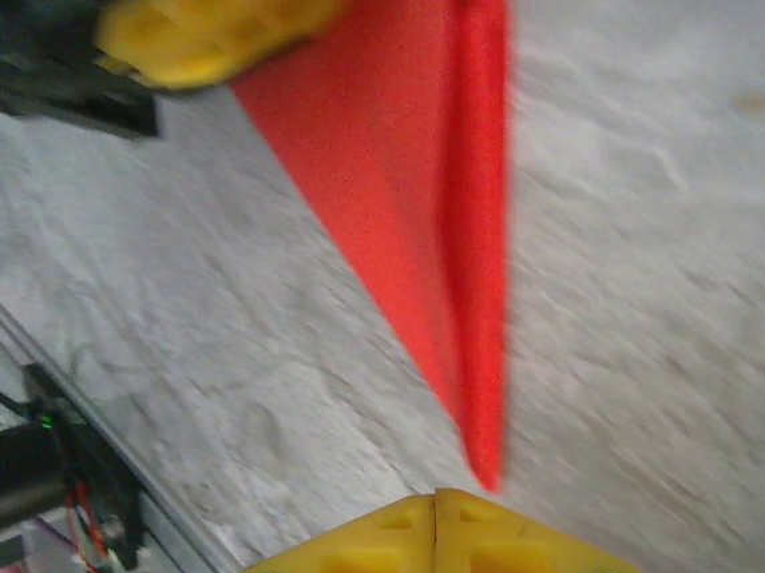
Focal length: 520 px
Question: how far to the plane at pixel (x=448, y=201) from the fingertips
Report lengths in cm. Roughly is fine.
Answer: Close to 6cm.

